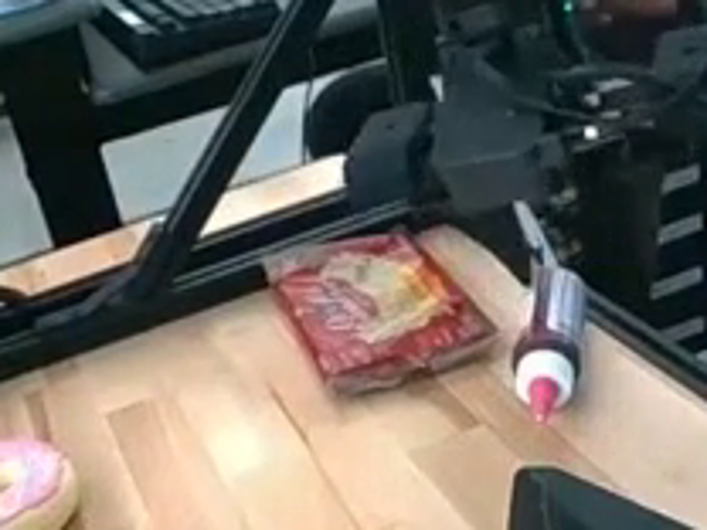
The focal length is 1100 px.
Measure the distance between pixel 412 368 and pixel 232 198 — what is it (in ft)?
0.967

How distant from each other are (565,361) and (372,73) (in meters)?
0.544

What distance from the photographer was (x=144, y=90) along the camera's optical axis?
1.036 metres

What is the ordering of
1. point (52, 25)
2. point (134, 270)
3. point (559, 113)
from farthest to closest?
point (52, 25) > point (134, 270) > point (559, 113)

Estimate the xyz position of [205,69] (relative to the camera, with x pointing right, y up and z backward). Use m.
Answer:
(-0.142, 0.184, -1.042)

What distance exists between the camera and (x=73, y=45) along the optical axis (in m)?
1.005

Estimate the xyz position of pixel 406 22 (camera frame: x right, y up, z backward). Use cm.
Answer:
(3.0, 15.7, -73.8)

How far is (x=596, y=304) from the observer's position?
671 mm

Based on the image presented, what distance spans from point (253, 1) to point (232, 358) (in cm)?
49.4

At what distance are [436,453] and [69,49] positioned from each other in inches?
23.92

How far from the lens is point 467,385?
617mm

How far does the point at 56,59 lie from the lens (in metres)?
1.001

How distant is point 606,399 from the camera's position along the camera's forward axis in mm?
587

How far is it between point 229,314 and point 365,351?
5.10 inches

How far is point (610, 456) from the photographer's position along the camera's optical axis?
21.55 inches

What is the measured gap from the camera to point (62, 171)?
3.464 ft

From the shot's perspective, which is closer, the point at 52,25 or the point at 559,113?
the point at 559,113

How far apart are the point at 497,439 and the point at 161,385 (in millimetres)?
211

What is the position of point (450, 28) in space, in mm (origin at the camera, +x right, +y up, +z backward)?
(39, 103, -499)

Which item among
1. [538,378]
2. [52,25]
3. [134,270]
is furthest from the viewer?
[52,25]

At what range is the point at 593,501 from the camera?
3.94 inches

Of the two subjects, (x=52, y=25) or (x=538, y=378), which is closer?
(x=538, y=378)

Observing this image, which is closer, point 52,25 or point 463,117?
point 463,117
